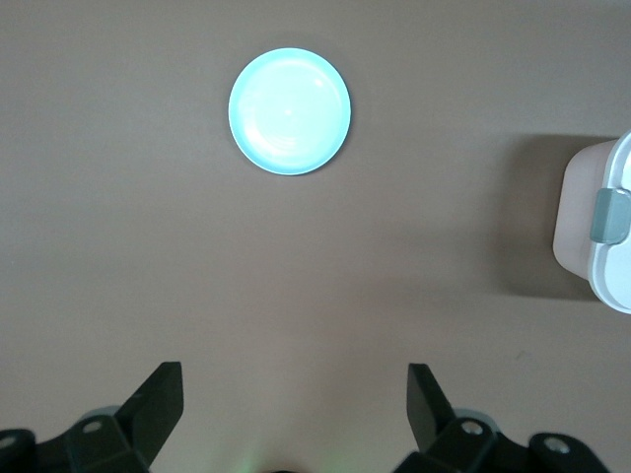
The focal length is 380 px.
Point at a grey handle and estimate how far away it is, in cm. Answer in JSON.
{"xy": [601, 223], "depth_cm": 45.0}
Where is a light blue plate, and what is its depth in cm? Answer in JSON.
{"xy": [290, 111], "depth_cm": 58.1}
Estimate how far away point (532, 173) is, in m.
0.590
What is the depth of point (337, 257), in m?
0.625
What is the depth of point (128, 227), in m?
0.630
